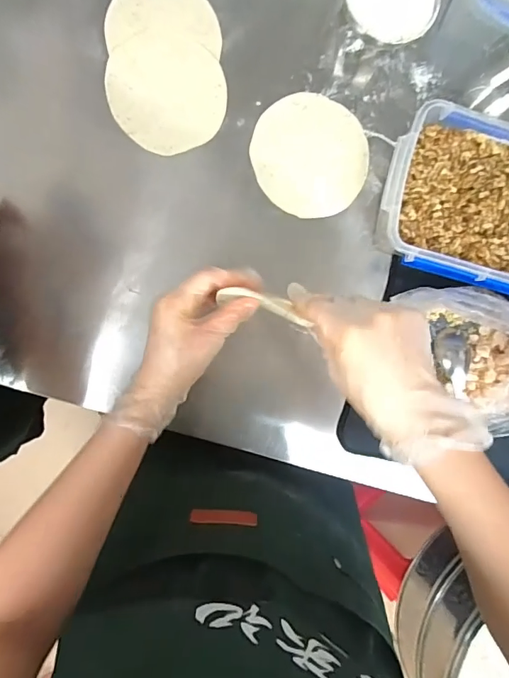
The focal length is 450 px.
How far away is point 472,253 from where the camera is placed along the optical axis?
1.686 feet

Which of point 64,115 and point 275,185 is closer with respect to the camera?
point 275,185

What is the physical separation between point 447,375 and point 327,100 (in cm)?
37.3

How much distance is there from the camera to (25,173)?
0.819m

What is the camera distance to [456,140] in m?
0.506

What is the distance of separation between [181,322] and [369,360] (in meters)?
0.160

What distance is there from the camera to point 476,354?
1.867 ft

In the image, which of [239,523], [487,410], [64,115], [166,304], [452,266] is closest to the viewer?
[166,304]

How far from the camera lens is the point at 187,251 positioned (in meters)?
1.024

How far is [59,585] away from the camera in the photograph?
1.164 feet

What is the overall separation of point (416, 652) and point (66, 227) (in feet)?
3.482

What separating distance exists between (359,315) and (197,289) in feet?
0.471

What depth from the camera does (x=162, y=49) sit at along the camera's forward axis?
0.509 meters

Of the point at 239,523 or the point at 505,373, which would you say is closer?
the point at 239,523

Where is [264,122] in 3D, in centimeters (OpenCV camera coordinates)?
(1.2, -26.0, 53.0)

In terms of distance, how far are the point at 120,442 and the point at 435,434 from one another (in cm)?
24.4

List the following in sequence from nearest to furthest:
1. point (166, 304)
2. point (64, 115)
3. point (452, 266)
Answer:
point (166, 304), point (452, 266), point (64, 115)

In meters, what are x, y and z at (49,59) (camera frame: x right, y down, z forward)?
(-0.344, -0.470, 0.745)

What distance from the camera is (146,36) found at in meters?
0.505

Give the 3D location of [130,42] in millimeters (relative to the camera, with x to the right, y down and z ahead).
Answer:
(-142, -338, 503)

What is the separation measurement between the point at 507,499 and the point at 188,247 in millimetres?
840

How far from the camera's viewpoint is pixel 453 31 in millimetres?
582

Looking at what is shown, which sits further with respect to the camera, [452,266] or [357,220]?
[357,220]
